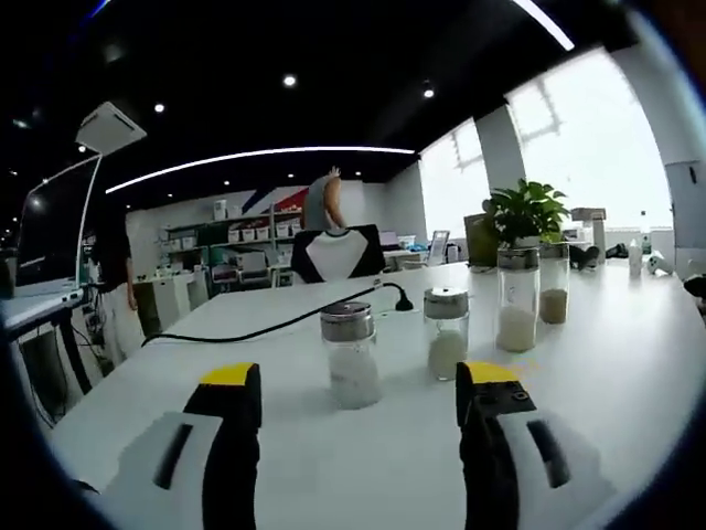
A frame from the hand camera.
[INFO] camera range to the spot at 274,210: 186.0 inches
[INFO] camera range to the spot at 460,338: 7.8 inches
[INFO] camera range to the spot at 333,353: 6.9 inches
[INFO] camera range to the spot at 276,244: 182.6 inches
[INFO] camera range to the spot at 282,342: 13.3 inches
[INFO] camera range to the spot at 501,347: 9.1 inches
